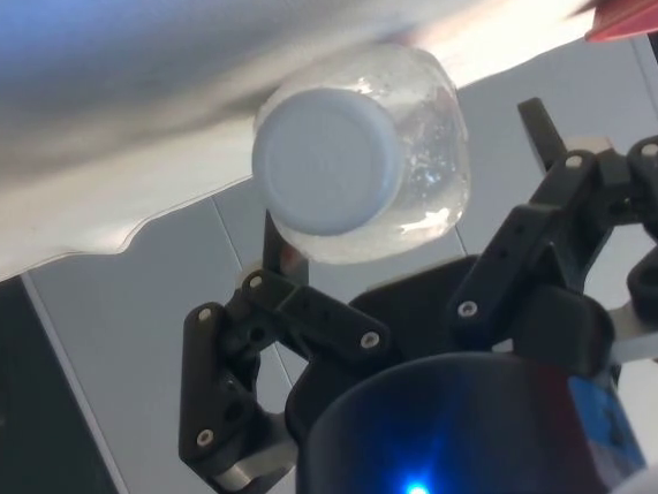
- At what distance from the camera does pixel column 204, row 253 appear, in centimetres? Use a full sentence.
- The distance from the camera to pixel column 204, row 253 is 121.0 centimetres.
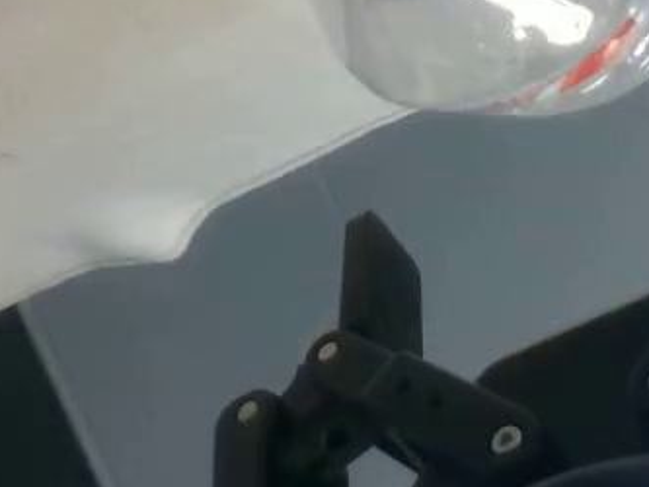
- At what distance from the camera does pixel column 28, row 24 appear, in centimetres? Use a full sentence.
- The distance from the camera to pixel column 28, row 24 is 27.4 centimetres.
